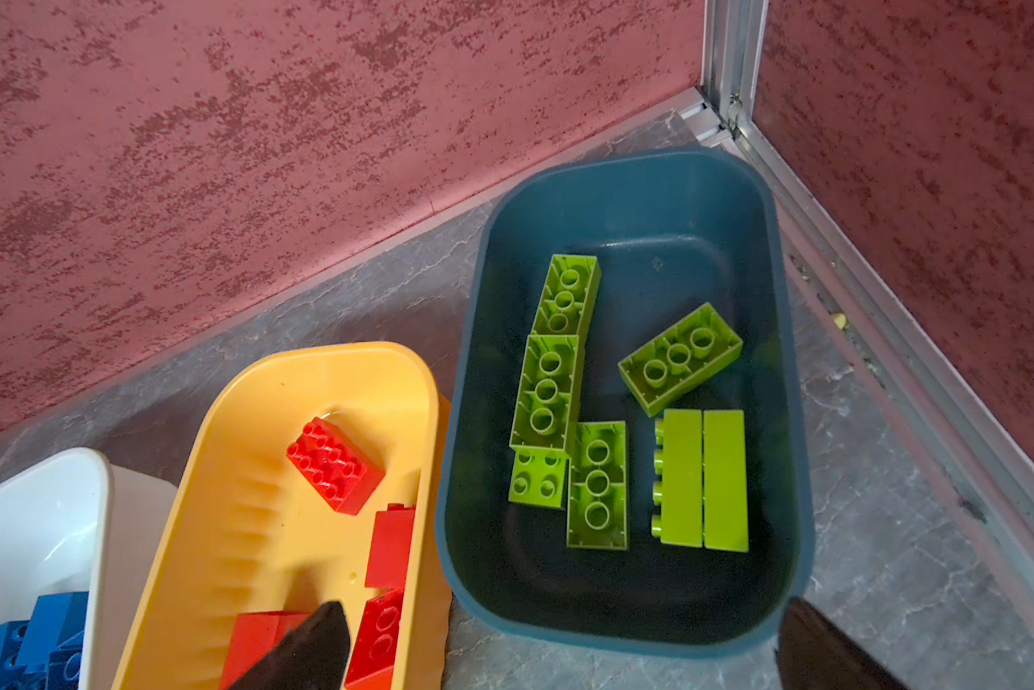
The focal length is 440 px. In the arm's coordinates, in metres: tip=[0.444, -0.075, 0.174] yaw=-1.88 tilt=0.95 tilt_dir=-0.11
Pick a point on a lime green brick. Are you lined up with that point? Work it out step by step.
Lime green brick: pixel (726, 522)
Where the gripper would land if it went straight down: (629, 617)
Offset right in the picture ≈ 0.051 m
Offset up in the picture ≈ 0.037 m
Picture right, in the arm's axes = (cos(yaw), sin(yaw)) = (cos(-1.88), sin(-1.88)) = (-0.304, -0.953)
Picture up, in the arm's axes = (-sin(yaw), cos(yaw)) = (0.953, -0.304)
Move = offset right × picture right + offset up × picture up = 0.051 × (-0.304, -0.953) + 0.037 × (0.953, -0.304) = (0.020, -0.060) m
Target = tip + move = (0.444, -0.075) + (0.020, -0.060) = (0.464, -0.135) m
Distance to move = √(0.020² + (-0.060)²) = 0.063 m
Lined up (within 0.02 m)? 0.063 ≥ 0.02, so no
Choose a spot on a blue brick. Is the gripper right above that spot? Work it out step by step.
Blue brick: pixel (58, 620)
Where the gripper would land if it went straight down: (629, 617)
Offset right in the picture ≈ -0.367 m
Offset up in the picture ≈ 0.001 m
Picture right, in the arm's axes = (cos(yaw), sin(yaw)) = (cos(-1.88), sin(-1.88)) = (-0.304, -0.953)
Picture up, in the arm's axes = (-sin(yaw), cos(yaw)) = (0.953, -0.304)
Move = offset right × picture right + offset up × picture up = -0.367 × (-0.304, -0.953) + 0.001 × (0.953, -0.304) = (0.113, 0.349) m
Target = tip + move = (0.444, -0.075) + (0.113, 0.349) = (0.557, 0.274) m
Distance to move = √(0.113² + 0.349²) = 0.367 m
Lined up (within 0.02 m)? 0.367 ≥ 0.02, so no
